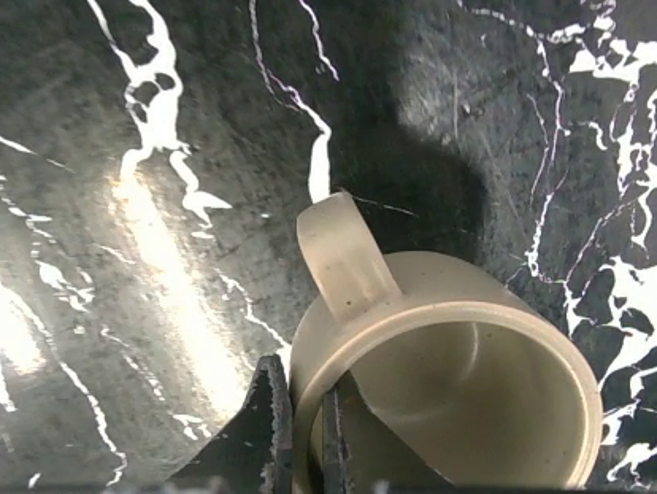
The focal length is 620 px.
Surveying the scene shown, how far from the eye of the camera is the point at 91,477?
0.756ft

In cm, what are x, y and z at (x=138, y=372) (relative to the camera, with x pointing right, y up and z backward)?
(-6.6, -4.4, -21.3)

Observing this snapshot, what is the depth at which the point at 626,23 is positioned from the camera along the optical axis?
0.172 metres

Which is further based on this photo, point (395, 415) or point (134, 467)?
point (134, 467)

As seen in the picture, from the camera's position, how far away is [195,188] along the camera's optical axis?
0.188 meters

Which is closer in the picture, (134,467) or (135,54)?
(135,54)

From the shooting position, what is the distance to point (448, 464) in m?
0.161

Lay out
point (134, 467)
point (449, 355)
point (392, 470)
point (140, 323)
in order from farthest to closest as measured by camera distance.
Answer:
point (134, 467) → point (140, 323) → point (449, 355) → point (392, 470)

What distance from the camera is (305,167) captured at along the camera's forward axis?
18.6cm

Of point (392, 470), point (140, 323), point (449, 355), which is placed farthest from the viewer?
point (140, 323)

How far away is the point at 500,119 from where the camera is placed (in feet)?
0.594

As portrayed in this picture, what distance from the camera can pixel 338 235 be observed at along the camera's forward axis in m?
0.123

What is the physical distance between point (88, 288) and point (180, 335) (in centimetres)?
3.3

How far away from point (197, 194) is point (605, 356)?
146 mm

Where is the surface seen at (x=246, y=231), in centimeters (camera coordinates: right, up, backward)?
(-2.5, 0.5, -19.3)

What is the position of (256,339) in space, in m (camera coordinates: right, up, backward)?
(-0.024, -0.031, -0.208)

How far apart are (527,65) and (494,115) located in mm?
15

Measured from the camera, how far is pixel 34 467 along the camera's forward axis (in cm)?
22.9

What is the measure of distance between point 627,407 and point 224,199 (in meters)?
0.159

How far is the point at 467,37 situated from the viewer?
0.566 feet

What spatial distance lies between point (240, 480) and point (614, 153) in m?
0.155

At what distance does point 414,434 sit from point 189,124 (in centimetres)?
10.9

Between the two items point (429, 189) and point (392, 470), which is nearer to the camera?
point (392, 470)
